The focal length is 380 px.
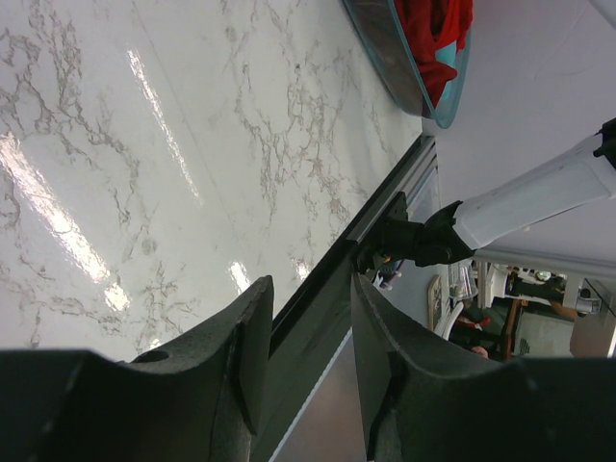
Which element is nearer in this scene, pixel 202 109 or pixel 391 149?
pixel 202 109

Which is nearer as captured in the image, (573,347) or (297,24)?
(297,24)

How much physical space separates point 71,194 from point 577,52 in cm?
73.9

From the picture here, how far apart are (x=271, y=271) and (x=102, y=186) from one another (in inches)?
8.06

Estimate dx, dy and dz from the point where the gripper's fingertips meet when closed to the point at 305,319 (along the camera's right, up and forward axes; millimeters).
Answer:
(-9, -91, 332)

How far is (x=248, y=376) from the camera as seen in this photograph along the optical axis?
9.3cm

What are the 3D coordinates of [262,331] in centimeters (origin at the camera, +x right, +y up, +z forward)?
(-1.6, -3.0, 11.4)

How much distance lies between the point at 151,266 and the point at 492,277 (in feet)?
4.618

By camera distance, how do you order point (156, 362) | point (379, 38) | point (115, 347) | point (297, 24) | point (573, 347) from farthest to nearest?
point (573, 347)
point (379, 38)
point (297, 24)
point (115, 347)
point (156, 362)

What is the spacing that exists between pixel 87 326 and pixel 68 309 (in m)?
0.019

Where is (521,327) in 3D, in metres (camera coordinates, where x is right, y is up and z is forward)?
(1.859, -0.850, 3.349)

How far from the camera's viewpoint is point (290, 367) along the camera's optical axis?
18.35 inches

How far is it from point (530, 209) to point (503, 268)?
3.483 feet

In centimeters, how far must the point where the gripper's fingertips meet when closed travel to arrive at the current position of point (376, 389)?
6.8

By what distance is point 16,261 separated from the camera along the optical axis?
21.8 cm

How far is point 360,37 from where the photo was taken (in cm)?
50.6

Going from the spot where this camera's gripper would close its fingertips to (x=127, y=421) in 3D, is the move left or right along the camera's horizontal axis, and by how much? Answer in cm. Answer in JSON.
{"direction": "left", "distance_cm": 1.9}

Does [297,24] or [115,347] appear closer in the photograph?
[115,347]

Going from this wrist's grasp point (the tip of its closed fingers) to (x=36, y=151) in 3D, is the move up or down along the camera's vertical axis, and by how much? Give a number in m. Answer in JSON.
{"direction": "up", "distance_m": 0.066}

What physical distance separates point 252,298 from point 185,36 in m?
0.259

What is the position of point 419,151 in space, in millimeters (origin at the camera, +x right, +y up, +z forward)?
(213, 164, 761)

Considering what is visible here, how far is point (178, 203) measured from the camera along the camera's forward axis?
12.02 inches

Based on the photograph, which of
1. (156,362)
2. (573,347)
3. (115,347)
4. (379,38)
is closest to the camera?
(156,362)

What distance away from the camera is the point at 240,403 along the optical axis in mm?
83

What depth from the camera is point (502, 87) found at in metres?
0.690

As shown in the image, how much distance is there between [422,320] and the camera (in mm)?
919

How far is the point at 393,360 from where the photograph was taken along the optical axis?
0.233 feet
